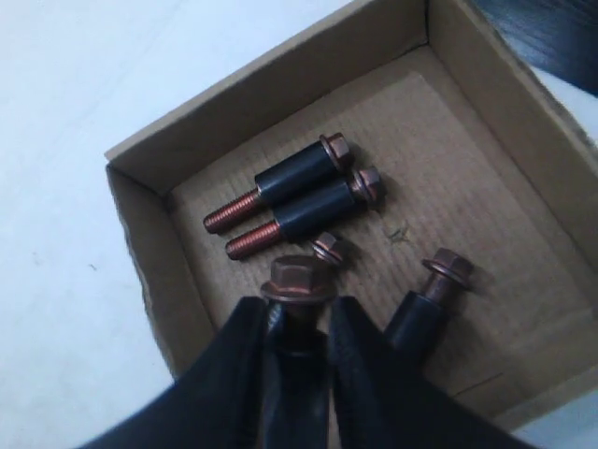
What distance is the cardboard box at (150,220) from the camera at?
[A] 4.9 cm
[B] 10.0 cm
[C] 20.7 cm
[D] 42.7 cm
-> C
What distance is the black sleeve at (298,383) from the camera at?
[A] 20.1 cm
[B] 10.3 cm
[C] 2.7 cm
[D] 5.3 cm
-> B
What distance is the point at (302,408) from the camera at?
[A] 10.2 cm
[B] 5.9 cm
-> A
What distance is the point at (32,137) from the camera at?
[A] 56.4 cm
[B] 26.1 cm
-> B
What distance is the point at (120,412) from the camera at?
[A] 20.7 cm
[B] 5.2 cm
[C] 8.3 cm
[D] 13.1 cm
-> A
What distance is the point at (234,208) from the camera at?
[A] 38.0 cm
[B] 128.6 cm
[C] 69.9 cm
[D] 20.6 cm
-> D
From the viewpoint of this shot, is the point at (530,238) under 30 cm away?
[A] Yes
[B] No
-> A
